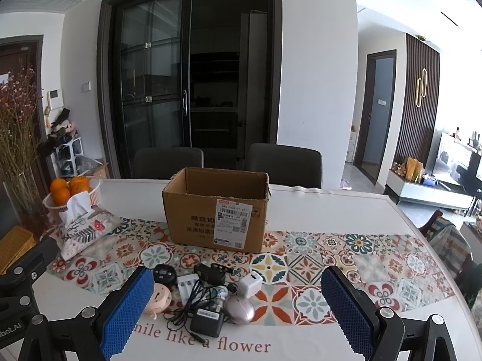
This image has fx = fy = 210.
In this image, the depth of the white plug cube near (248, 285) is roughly thirty-seven centimetres.
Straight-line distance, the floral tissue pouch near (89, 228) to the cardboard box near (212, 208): thirty-seven centimetres.
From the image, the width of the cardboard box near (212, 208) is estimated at twenty-three centimetres.
